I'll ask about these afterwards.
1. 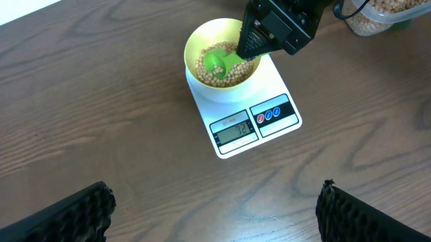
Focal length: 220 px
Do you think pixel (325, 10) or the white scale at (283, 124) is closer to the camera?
white scale at (283, 124)
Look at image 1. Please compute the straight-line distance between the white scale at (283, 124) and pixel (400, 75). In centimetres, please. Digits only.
23.2
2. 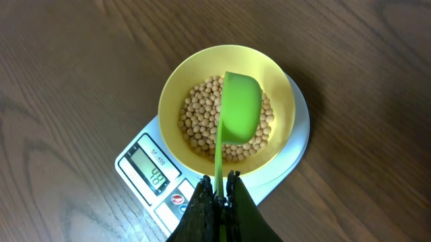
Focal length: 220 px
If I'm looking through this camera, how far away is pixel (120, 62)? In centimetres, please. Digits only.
31.2
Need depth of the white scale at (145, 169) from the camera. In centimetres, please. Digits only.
25.7
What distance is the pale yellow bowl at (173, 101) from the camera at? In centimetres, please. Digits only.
21.3
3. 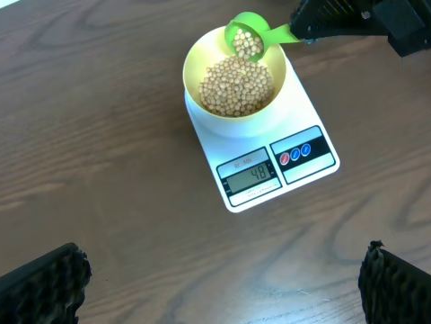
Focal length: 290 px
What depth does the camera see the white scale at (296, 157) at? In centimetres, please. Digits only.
35.8
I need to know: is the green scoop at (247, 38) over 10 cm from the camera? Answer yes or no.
Yes
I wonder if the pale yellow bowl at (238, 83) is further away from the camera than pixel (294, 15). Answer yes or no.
Yes
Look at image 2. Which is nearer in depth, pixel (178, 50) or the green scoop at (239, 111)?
green scoop at (239, 111)
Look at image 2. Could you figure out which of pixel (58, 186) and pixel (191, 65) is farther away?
pixel (58, 186)
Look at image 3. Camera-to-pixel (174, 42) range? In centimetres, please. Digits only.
44.7
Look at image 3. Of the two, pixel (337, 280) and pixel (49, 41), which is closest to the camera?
pixel (337, 280)
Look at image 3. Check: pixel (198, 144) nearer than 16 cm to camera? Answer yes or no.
No
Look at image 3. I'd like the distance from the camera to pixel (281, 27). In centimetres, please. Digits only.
24.4
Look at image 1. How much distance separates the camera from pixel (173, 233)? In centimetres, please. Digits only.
34.6
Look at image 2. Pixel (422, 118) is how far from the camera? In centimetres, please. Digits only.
23.6
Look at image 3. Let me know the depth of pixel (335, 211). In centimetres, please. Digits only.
35.4
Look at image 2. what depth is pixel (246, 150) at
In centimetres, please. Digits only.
21.6
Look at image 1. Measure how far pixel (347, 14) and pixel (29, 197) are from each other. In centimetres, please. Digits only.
66.1
